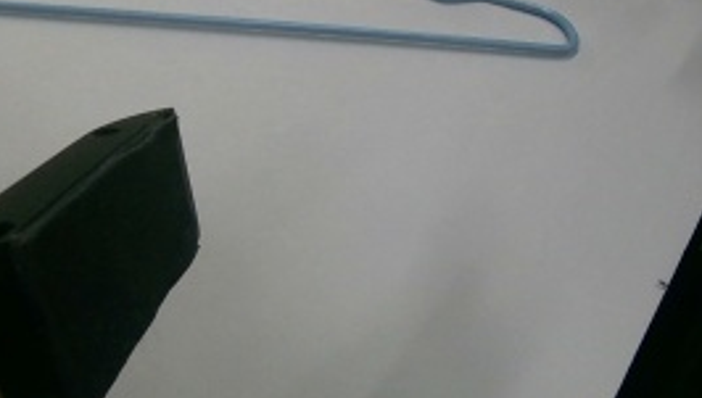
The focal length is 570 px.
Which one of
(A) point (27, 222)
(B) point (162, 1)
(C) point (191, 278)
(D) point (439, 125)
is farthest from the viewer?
(B) point (162, 1)

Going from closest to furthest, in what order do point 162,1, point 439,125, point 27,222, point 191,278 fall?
point 27,222 < point 191,278 < point 439,125 < point 162,1

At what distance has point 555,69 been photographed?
24.1cm

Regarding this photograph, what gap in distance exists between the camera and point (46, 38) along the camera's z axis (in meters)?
0.256

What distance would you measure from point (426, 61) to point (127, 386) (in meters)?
0.165

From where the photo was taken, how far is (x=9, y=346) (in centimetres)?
6.8

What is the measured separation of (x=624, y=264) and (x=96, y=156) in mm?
165

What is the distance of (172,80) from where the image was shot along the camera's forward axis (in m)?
0.240

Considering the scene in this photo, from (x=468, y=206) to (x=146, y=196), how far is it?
0.134 meters

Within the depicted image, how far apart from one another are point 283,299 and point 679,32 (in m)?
0.223

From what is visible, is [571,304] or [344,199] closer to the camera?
[571,304]

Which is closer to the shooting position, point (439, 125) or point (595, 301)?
point (595, 301)

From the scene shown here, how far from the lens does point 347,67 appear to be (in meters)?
0.243

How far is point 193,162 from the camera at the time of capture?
8.44 inches

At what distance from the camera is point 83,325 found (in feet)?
0.236

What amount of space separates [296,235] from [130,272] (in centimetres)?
11.3

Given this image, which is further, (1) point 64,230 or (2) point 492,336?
(2) point 492,336

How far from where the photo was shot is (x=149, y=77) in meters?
0.241

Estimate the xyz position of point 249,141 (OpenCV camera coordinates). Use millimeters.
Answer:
(-37, -22, 219)

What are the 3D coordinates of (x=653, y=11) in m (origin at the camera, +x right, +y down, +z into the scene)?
(0.150, -0.093, 0.266)

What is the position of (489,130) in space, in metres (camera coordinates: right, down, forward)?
(0.055, -0.027, 0.220)

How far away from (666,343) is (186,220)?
0.164 meters

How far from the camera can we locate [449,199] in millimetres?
200
